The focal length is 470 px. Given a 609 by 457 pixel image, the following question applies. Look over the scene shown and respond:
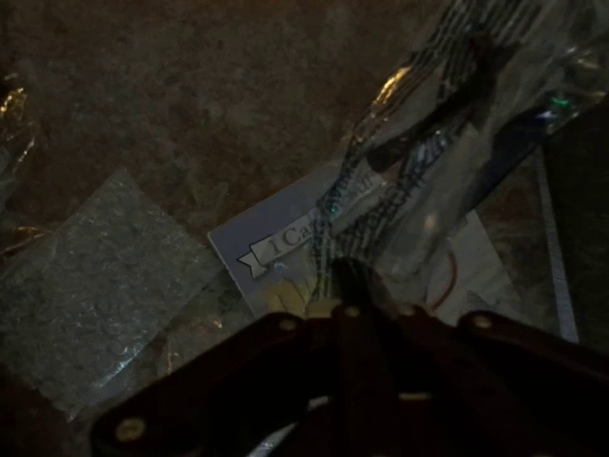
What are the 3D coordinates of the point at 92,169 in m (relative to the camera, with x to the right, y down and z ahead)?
(-0.118, -0.033, 0.251)

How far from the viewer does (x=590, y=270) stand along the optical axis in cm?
30.9

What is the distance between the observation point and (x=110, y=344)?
10.37 inches

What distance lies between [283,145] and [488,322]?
0.177m

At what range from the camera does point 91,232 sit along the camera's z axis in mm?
253

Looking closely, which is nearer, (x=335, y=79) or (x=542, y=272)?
(x=335, y=79)

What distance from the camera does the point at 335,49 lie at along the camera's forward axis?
0.888 feet

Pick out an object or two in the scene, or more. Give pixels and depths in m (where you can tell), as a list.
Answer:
- dark cable-like strand (447, 114)
- printed cover (276, 209): 0.271 m

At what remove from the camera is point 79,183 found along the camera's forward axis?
25.0 centimetres

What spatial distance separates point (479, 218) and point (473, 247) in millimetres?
19

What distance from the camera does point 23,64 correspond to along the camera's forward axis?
23.6 cm

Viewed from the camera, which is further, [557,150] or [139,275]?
[557,150]

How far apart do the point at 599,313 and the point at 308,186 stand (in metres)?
0.206

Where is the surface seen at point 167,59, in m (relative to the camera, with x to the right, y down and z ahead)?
(-0.076, -0.094, 0.253)

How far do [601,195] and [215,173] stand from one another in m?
0.229

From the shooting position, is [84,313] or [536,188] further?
[536,188]

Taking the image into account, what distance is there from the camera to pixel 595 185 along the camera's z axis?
292 mm

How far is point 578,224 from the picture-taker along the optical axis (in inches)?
12.07
